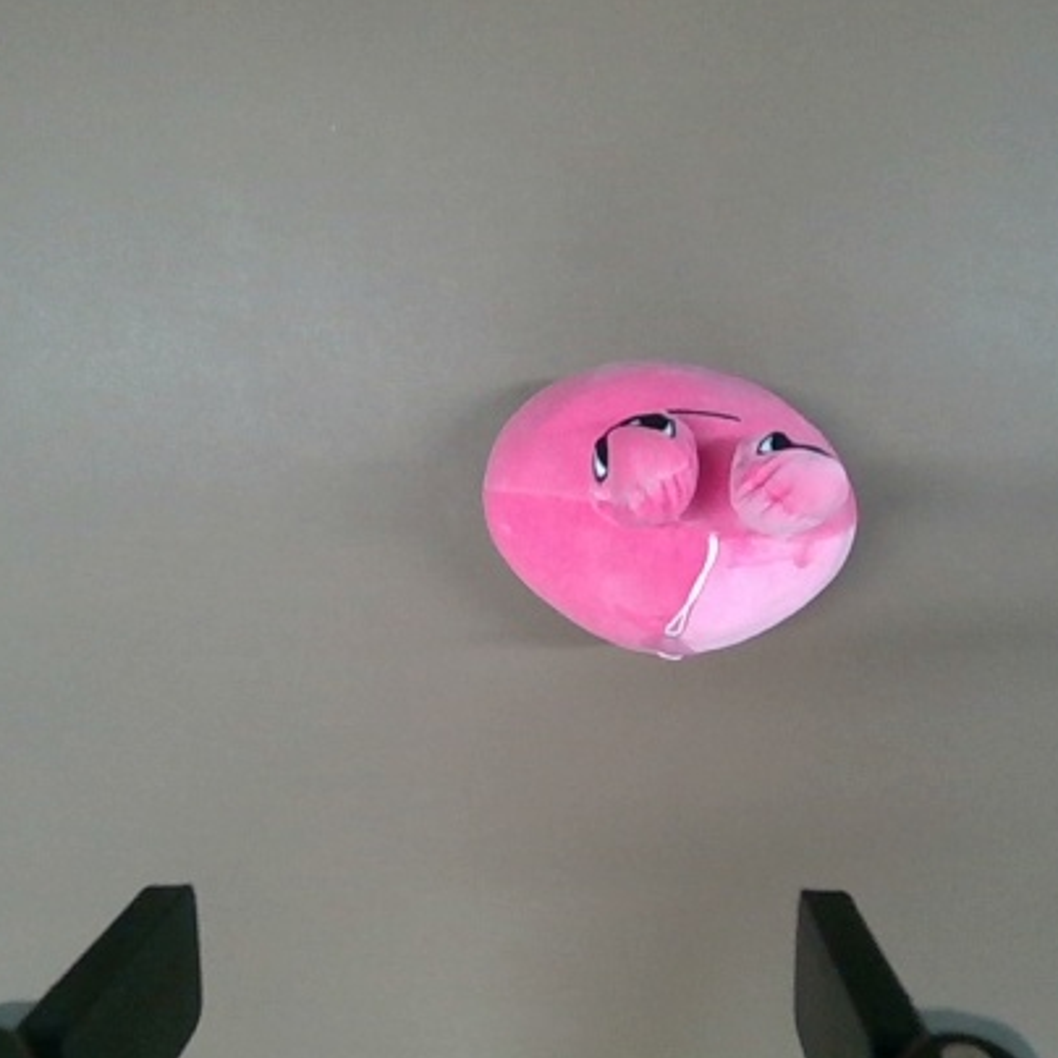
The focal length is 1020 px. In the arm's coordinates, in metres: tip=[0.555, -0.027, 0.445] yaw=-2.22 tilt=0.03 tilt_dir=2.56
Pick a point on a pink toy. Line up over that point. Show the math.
Pink toy: at (666, 501)
Spot straight below the gripper: (540, 599)
Error right in the image: about 0.054 m
Error up in the image: about 0.058 m
Image right, in the arm's axes = (cos(yaw), sin(yaw)) = (cos(-2.22), sin(-2.22)) = (-0.605, -0.797)
Image up, in the arm's axes = (-sin(yaw), cos(yaw)) = (0.797, -0.605)
Move = error right * image right + error up * image up = 0.054 * (-0.605, -0.797) + 0.058 * (0.797, -0.605) = (0.014, -0.078) m
New position = tip + move = (0.555, -0.027) + (0.014, -0.078) = (0.569, -0.105) m
Distance to move = sqrt(0.014^2 + (-0.078)^2) = 0.079 m
Lined up to begin with (within 0.02 m)? 0.079 >= 0.02, so no
